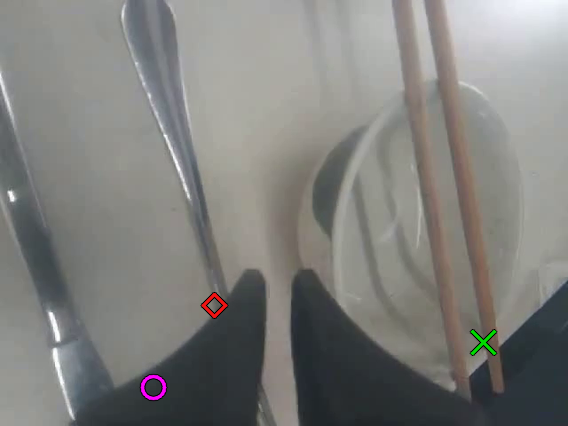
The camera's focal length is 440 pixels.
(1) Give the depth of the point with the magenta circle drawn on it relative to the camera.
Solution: Somewhere near 6.2 cm.
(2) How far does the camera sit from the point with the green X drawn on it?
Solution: It's roughly 20.6 cm from the lens.
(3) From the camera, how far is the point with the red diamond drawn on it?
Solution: The depth is 17.9 cm.
